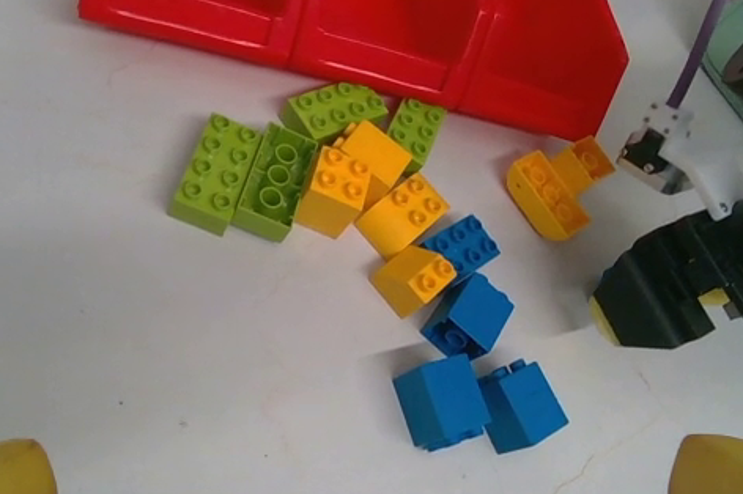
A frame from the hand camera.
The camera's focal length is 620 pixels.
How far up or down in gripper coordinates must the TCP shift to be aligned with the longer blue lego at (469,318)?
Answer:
Go 0.117 metres down.
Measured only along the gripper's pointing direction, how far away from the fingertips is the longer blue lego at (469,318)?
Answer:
The longer blue lego at (469,318): 0.224 metres.
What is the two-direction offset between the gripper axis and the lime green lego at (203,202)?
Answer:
It's 0.079 metres left and 0.049 metres down.
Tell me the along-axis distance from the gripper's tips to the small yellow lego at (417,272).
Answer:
0.236 metres forward.
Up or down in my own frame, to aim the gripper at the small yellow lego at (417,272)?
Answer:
Go down.
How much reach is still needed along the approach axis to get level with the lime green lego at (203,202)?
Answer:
0.228 metres ahead.
